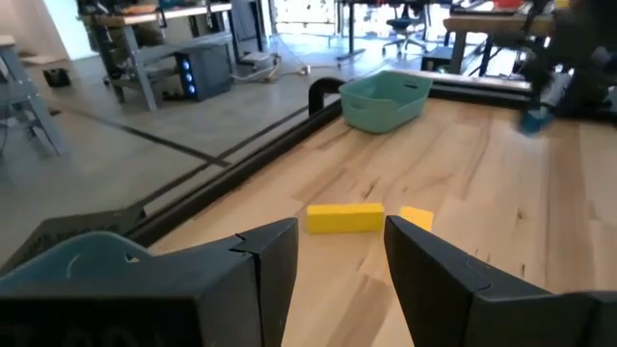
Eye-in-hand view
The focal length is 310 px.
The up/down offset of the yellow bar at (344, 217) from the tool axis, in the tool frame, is 85 mm down.
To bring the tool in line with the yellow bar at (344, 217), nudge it right.
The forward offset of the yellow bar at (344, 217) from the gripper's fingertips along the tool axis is 175 mm.
